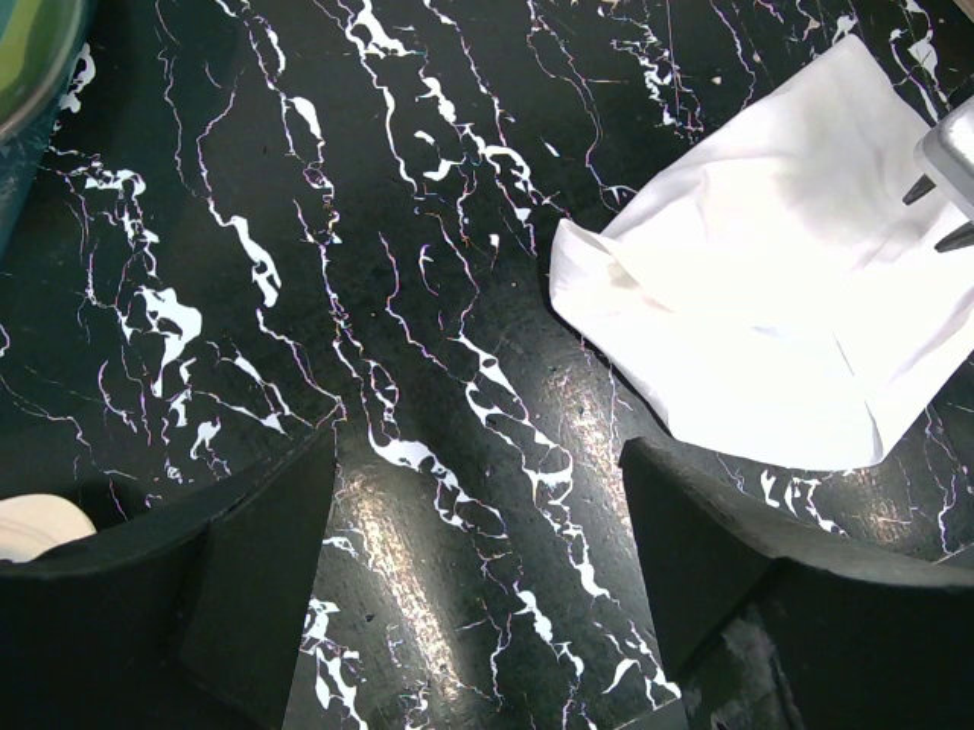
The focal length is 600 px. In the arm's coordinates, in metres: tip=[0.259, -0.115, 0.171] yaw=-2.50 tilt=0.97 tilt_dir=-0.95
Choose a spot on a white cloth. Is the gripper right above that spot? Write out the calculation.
White cloth: at (776, 303)
Going straight down, the gripper lands at: (472, 439)
Offset right in the picture ≈ 0.163 m
Offset up in the picture ≈ 0.075 m
Picture right, in the arm's axes = (cos(yaw), sin(yaw)) = (cos(-2.50), sin(-2.50)) = (-0.801, -0.598)
Picture up, in the arm's axes = (-sin(yaw), cos(yaw)) = (0.598, -0.801)
Move = offset right × picture right + offset up × picture up = 0.163 × (-0.801, -0.598) + 0.075 × (0.598, -0.801) = (-0.086, -0.158) m
Goal = tip + move = (0.259, -0.115) + (-0.086, -0.158) = (0.173, -0.273) m
Length of the move = √((-0.086)² + (-0.158)²) = 0.180 m
Lined up (within 0.02 m)? 0.180 ≥ 0.02, so no
